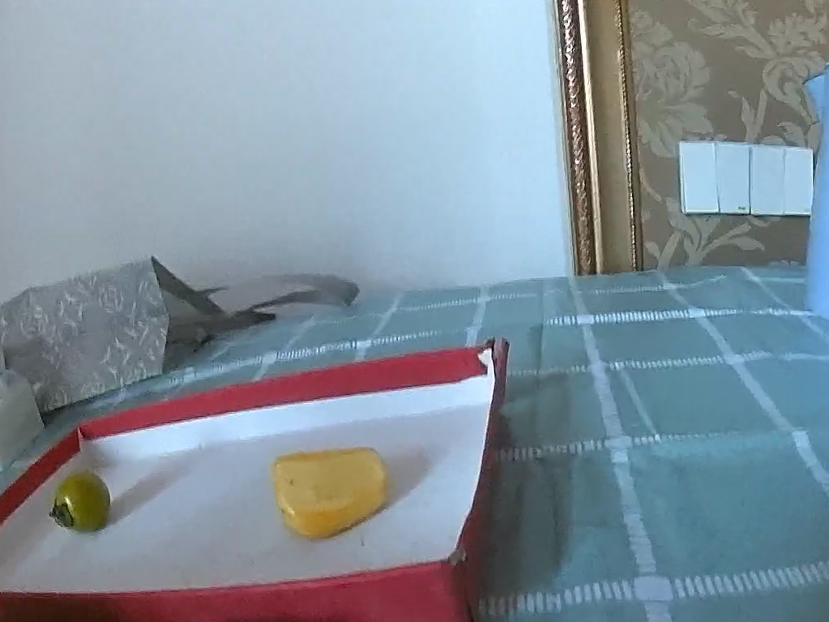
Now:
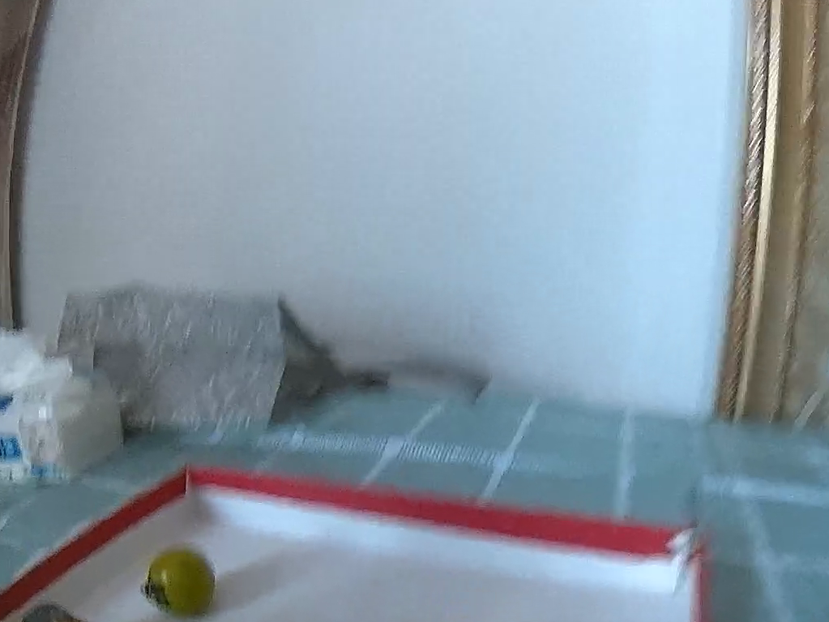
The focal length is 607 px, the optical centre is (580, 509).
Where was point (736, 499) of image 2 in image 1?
[578, 327]
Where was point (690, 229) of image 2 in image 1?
[527, 113]
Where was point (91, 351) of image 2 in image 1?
[1, 356]
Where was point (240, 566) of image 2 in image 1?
[133, 484]
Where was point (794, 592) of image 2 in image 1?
[624, 387]
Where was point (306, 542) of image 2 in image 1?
[191, 444]
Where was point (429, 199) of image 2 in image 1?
[280, 144]
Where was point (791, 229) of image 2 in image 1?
[616, 90]
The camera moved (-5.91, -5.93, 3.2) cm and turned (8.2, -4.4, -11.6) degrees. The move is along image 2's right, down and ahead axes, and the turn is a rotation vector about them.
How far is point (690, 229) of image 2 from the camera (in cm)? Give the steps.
In image 1: (527, 113)
Lens distortion: too large to triangulate
Depth ≈ 68.4 cm
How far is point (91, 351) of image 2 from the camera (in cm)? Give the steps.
In image 1: (1, 356)
Lens distortion: too large to triangulate
Depth ≈ 42.6 cm
